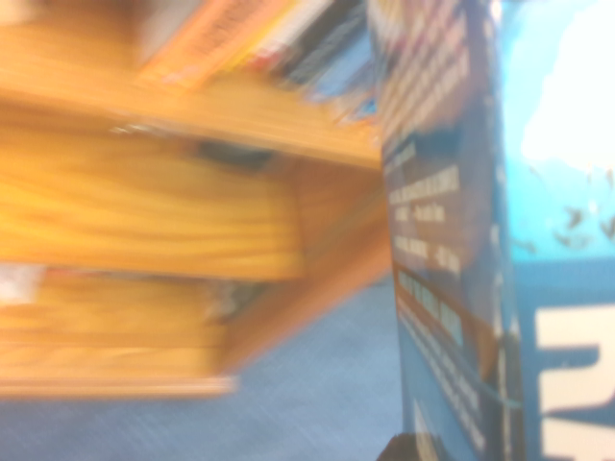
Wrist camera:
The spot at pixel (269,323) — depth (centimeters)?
Maybe 94.7 cm.
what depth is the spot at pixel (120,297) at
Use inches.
Depth: 42.1 in.
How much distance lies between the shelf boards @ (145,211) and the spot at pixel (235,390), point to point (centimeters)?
Best guess: 55.6 cm.
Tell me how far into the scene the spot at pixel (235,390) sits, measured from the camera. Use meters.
Maybe 1.167 m.
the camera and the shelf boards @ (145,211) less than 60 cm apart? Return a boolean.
False
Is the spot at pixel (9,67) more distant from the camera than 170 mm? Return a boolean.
True
